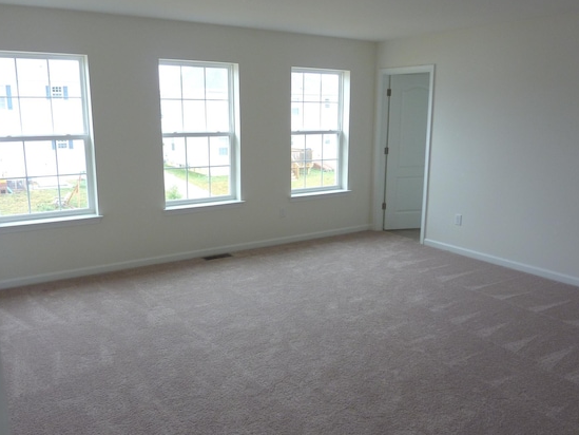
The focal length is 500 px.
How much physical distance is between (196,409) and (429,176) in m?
4.09

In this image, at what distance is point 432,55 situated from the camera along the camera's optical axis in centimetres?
557

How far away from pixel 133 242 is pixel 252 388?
2.67 m

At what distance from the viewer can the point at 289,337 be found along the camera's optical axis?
3491 mm

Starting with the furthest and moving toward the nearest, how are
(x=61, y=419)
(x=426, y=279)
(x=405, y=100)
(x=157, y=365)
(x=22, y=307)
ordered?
(x=405, y=100) > (x=426, y=279) > (x=22, y=307) > (x=157, y=365) > (x=61, y=419)

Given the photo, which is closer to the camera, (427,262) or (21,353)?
(21,353)

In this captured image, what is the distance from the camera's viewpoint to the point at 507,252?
508 centimetres

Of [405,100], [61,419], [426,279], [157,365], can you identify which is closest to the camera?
[61,419]

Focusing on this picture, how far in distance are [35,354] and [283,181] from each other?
3.37m

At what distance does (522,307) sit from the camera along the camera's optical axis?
4.03 m

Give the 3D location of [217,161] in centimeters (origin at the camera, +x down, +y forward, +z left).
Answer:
(-62, 548, 79)

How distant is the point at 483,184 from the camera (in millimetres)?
5225

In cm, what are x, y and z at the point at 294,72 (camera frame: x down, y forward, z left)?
(-170, 583, -6)

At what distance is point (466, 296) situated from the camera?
429 cm

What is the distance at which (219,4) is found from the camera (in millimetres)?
4059

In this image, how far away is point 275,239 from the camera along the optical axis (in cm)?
597

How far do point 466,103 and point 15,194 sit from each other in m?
4.55

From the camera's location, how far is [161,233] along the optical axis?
518 cm

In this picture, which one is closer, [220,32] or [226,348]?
[226,348]

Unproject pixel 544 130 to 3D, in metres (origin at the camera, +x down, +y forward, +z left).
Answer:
(-0.81, 4.61, -2.37)

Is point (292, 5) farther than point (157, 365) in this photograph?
Yes

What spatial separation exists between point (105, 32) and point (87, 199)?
1.56 m

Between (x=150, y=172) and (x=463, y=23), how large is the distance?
342 centimetres
